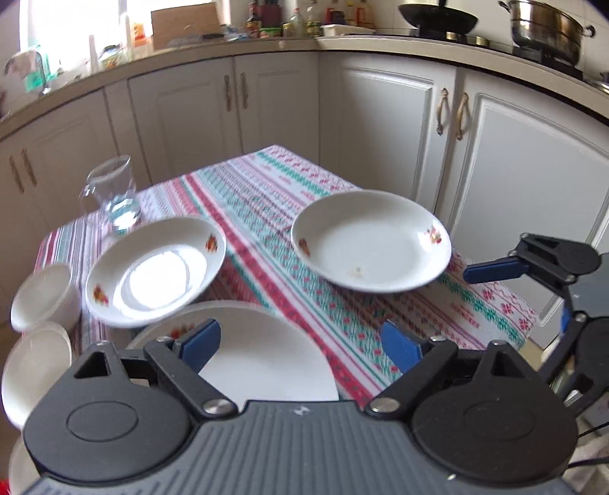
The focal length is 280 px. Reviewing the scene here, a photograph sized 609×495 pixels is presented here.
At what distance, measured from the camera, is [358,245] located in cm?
33.4

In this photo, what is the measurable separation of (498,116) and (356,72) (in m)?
0.551

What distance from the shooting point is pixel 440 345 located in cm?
9.3

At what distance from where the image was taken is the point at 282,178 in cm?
48.6

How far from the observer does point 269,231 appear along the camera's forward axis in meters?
0.367

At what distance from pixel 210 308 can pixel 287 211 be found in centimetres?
20.9

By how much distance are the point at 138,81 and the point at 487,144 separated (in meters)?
1.075

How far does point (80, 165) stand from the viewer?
713mm

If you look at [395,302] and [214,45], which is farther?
[214,45]

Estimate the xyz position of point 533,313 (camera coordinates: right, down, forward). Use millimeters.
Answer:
(264, 65, 239)

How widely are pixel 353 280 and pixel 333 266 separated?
0.098ft

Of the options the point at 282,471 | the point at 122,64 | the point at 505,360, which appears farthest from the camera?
the point at 122,64

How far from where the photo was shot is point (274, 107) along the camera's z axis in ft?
3.357

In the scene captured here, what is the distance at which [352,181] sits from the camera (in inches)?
46.14

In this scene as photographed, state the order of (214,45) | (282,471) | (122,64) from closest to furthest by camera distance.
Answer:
(282,471) → (122,64) → (214,45)

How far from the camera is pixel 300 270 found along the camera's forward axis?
0.314 m

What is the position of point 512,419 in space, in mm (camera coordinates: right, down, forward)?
(48, 37, 43)

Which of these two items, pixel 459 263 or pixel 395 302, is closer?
pixel 395 302

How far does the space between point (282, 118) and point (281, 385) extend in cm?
109.4

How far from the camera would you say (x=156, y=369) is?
0.079 metres

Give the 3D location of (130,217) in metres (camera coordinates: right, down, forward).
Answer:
(-0.280, -0.063, 0.401)

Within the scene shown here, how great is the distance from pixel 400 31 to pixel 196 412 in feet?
5.271

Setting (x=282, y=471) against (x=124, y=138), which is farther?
(x=124, y=138)
